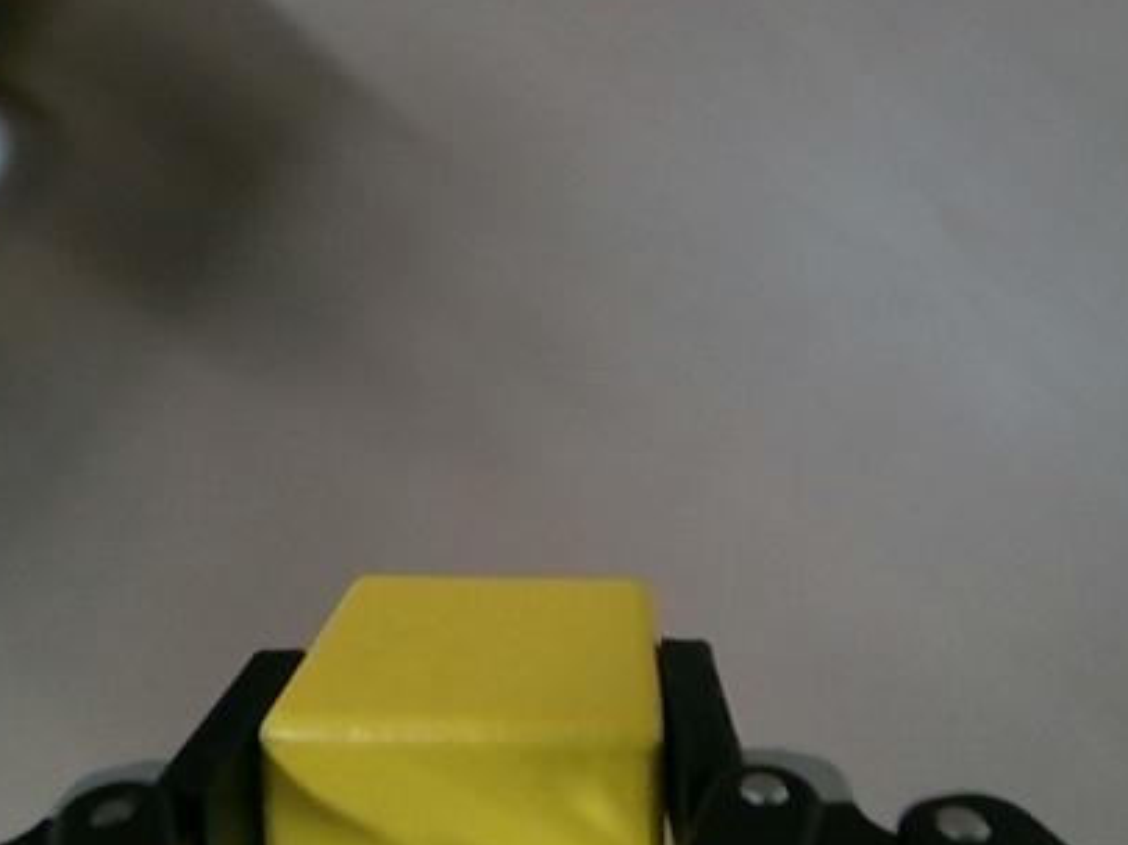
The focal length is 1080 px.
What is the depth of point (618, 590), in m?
0.168
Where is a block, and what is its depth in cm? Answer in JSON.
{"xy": [465, 740], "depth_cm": 12.4}
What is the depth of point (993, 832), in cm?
10.3
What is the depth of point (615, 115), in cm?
41.9
